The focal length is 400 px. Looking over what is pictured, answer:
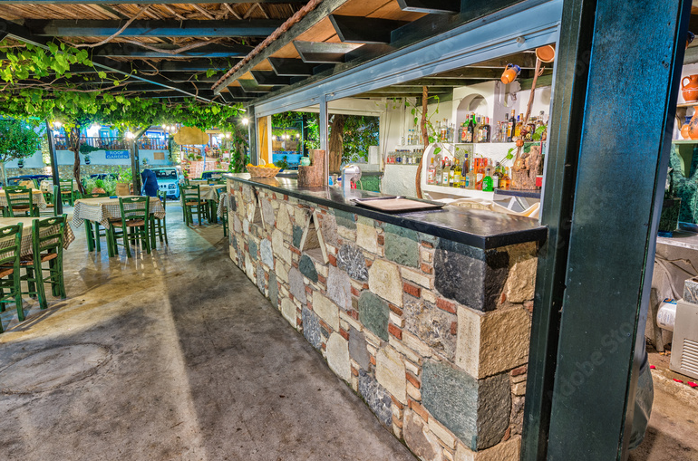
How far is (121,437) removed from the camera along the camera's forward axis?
227 centimetres

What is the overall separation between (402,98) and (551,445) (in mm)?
5502

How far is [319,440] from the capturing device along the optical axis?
7.43 ft

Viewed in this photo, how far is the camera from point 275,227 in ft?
12.9

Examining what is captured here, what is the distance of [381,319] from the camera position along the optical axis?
7.48ft

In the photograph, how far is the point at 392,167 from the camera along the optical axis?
6.37 metres

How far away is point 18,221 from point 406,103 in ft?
17.7

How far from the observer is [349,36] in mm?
2280

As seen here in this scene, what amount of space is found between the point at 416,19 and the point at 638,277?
5.76ft

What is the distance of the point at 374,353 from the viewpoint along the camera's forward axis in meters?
2.40

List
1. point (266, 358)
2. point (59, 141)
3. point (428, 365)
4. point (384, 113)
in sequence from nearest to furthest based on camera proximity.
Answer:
point (428, 365) < point (266, 358) < point (384, 113) < point (59, 141)

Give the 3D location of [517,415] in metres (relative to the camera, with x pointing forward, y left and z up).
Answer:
(1.85, -0.78, -0.85)

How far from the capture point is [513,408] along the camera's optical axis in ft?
6.01

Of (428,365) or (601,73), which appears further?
(428,365)

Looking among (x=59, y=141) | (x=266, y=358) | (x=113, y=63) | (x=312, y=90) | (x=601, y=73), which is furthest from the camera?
(x=59, y=141)

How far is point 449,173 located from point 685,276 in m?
2.66

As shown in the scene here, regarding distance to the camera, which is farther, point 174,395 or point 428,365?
point 174,395

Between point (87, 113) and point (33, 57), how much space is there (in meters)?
6.14

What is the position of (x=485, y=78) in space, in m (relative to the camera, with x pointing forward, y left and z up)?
(4.34, -1.49, 1.67)

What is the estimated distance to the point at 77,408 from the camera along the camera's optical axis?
2.52 metres

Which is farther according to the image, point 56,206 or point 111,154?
point 111,154

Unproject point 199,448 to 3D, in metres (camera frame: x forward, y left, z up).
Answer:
(2.20, 0.83, -1.21)

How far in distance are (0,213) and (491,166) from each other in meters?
9.25
